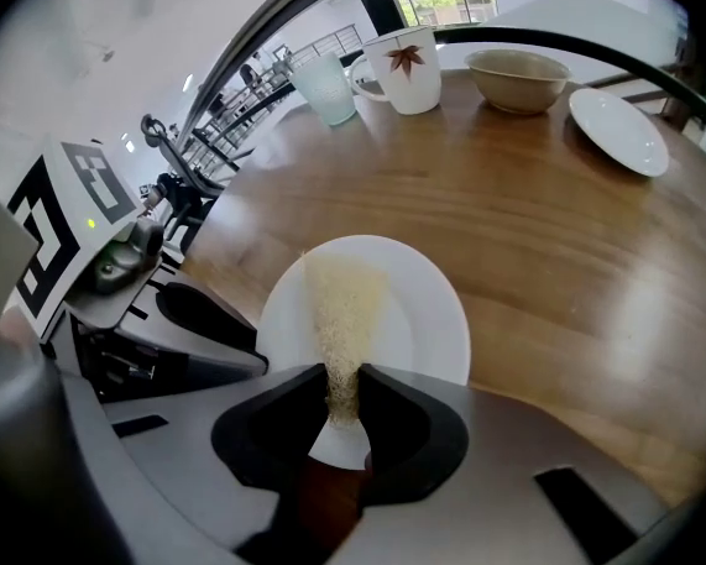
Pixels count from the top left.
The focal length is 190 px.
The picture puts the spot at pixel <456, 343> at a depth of 9 centimetres.
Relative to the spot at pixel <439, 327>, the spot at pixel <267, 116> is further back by 266 centimetres.
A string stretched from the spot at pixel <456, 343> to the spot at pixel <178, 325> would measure 16 centimetres.
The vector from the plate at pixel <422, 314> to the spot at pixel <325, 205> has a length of 14 centimetres.
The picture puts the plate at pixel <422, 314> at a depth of 10 centimetres.
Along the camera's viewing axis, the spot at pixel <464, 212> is 12 centimetres out.
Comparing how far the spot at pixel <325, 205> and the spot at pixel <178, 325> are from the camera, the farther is the spot at pixel <325, 205>.
